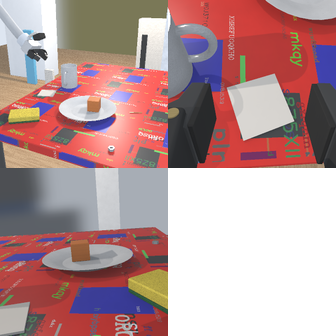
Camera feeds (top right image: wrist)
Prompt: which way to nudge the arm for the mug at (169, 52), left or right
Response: Left.

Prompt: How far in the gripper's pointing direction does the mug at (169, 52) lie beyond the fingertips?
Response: Around 0.078 metres.

